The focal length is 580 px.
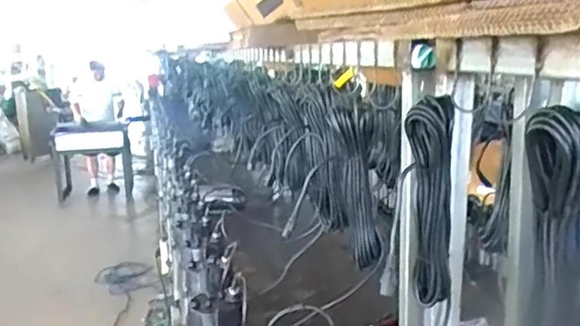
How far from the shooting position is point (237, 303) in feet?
3.850

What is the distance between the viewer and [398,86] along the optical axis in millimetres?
1093

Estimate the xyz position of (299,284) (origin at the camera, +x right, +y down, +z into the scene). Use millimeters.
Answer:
(32, 408, 1940)

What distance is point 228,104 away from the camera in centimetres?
251.6

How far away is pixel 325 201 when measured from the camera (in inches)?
58.59

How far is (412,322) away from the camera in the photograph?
1.073 metres

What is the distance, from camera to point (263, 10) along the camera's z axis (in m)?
2.145

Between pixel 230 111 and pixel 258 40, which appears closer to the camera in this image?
pixel 258 40

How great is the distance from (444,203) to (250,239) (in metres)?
1.132

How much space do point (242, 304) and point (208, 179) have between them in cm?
96.4

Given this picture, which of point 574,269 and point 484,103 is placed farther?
point 574,269

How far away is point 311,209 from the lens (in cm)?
169.2

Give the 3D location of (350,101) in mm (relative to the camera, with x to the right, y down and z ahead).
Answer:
(124, -125, 1181)

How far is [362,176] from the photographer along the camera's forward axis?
4.035 feet

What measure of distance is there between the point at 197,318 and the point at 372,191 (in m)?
0.449

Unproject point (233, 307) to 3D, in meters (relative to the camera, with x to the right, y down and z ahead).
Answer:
(-0.115, 0.292, 1.165)

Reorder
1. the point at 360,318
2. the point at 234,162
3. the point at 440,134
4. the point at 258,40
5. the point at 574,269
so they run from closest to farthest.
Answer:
the point at 440,134 < the point at 574,269 < the point at 360,318 < the point at 258,40 < the point at 234,162

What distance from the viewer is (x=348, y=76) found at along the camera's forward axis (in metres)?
1.289

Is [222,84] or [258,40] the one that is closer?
[258,40]

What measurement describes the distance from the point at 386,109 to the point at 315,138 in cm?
31.2

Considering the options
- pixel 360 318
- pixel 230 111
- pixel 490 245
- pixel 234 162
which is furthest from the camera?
pixel 230 111

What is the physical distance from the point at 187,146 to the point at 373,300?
1.347 meters

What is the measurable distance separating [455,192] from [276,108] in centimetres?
91.8
